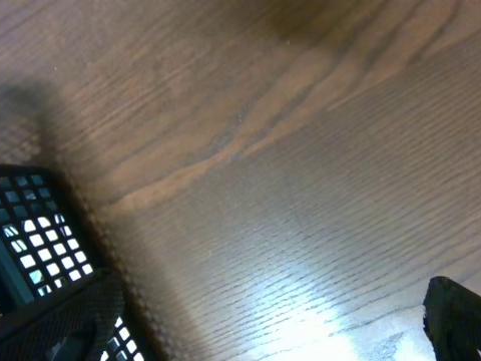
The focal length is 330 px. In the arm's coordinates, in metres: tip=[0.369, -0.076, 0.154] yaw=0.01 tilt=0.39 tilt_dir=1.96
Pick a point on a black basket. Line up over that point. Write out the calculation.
Black basket: at (25, 252)
Spot straight below the gripper: (303, 208)
Error right in the picture: about -0.184 m
Error up in the picture: about -0.024 m
Picture right, in the arm's axes = (cos(yaw), sin(yaw)) = (cos(0.01), sin(0.01)) = (1.000, 0.010)
Picture up, in the arm's axes = (-sin(yaw), cos(yaw)) = (-0.010, 1.000)
Move = error right * picture right + error up * picture up = -0.184 * (1.000, 0.010) + (-0.024) * (-0.010, 1.000) = (-0.184, -0.026) m
New position = tip + move = (0.369, -0.076) + (-0.184, -0.026) = (0.185, -0.102) m
Length of the move = sqrt((-0.184)^2 + (-0.026)^2) = 0.186 m
Already lined up (within 0.02 m)? 0.186 >= 0.02, so no
